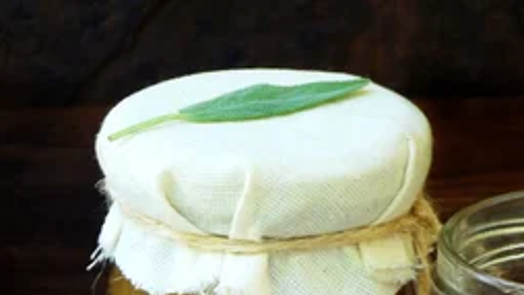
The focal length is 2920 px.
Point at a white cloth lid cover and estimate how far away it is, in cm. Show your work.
Pixel: (267, 194)
Endpoints: (106, 186), (415, 199)
Span in pixels = sqrt((415 - 106)^2 + (199 - 186)^2) = 309 px
Real span ≈ 7.6 cm
Depth = focal length * real span / span in pixels = 2920 * 7.6 / 309 = 71.8 cm
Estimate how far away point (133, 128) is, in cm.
72.8
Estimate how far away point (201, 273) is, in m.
0.718
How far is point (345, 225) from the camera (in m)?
0.716
